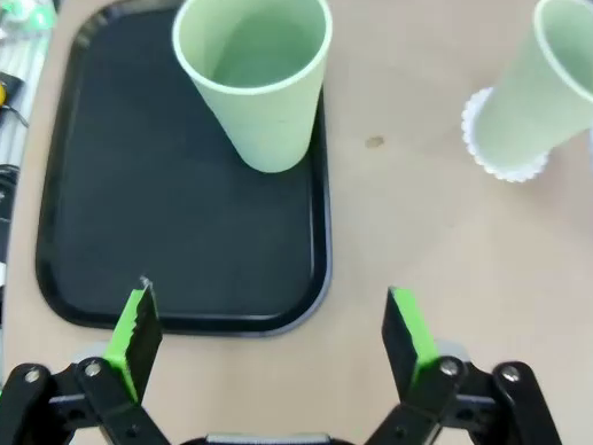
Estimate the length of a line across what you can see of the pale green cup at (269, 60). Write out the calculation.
True size: about 8.0 cm
Edge pixels: (205, 103), (330, 21)
Size in the image = sqrt((330 - 205)^2 + (103 - 21)^2) = 149 px
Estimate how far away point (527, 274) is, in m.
0.307
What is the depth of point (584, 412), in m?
0.259
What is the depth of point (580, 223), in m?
0.313
